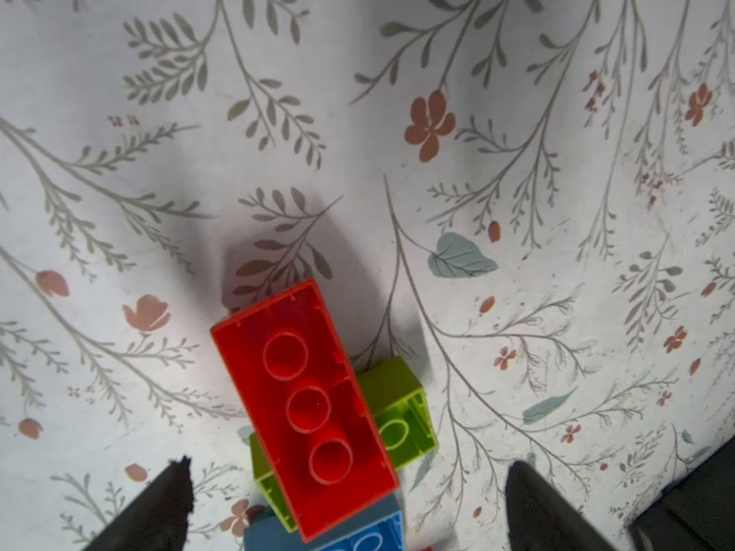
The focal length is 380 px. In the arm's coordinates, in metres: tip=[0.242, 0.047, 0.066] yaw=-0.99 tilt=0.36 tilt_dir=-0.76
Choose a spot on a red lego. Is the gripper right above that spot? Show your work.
Red lego: pixel (279, 343)
Spot straight below the gripper: (324, 430)
Offset right in the image ≈ -0.009 m
Offset up in the image ≈ 0.023 m
Image right, in the arm's axes = (cos(yaw), sin(yaw)) = (cos(-0.99), sin(-0.99)) = (0.549, -0.836)
Image up, in the arm's axes = (-sin(yaw), cos(yaw)) = (0.836, 0.549)
Move = offset right × image right + offset up × image up = -0.009 × (0.549, -0.836) + 0.023 × (0.836, 0.549) = (0.014, 0.020) m
New position = tip + move = (0.242, 0.047) + (0.014, 0.020) = (0.256, 0.067) m
Distance to move = √(0.014² + 0.020²) = 0.024 m
Lined up (within 0.02 m)? 0.024 ≥ 0.02, so no
